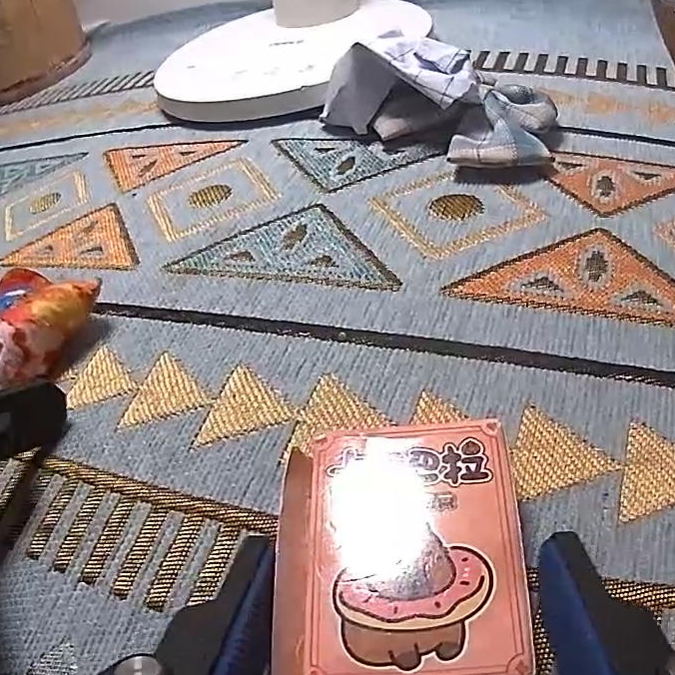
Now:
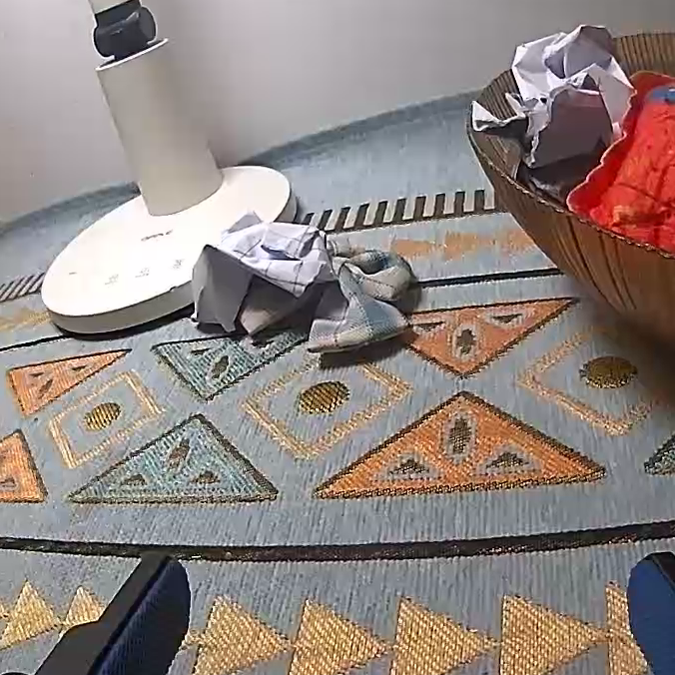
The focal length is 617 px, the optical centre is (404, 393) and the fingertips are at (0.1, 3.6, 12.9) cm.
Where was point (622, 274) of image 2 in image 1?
out of view
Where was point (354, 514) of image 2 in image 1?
[483, 317]
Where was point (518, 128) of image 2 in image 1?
out of view
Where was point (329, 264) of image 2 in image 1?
[476, 87]
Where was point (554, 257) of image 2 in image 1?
out of view
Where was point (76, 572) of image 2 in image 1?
[162, 338]
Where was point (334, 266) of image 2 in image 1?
[481, 90]
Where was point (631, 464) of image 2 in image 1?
out of view
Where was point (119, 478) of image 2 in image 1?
[224, 253]
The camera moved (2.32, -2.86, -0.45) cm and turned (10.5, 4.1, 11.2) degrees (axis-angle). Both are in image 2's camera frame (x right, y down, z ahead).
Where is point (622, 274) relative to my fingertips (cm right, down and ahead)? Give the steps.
Same point in image 1: out of view, so can't triangulate
Depth ≈ 13.7 cm
Right of the camera ≈ 5.1 cm
Down from the camera ≈ -2.8 cm
From the fingertips = (right, down, depth) − fingertips = (5.1, -2.8, 13.7) − (0.1, 3.6, 12.9) = (5.0, -6.4, 0.8) cm
Would the fingertips close on that exact spot? no
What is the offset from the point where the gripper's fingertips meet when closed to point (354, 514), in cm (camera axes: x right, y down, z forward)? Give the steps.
Same point in image 1: (483, 317)
Lens distortion: small
Without the rotation = (483, 317) rotated by (-10.5, -4.1, -11.2) degrees = (433, 421)
Disparity in y = 421 − 514 = -93 px
Pixels from centre = 421 − 393 = 28 px
Depth = (focal length × move down − pixels from centre × move ahead) ÷ disparity = (617 × (-2.86) − 28 × (-0.45)) ÷ (-93) = (-1764.62 − (-12.6)) ÷ (-93) = -1752.02 ÷ (-93) = 18.8 cm
Right of the camera = (x − centre x) × depth ÷ focal length = (354 − 404) × 18.8 ÷ 617 = -1.5 cm
Down from the camera = (y − centre y) × depth ÷ focal length = (514 − 393) × 18.8 ÷ 617 = 3.7 cm
From the fingertips = (right, down, depth) − fingertips = (-1.5, 3.7, 18.8) − (0.1, 3.6, 12.9) = (-1.6, 0.1, 5.9) cm
Would the fingertips close on that exact spot? no
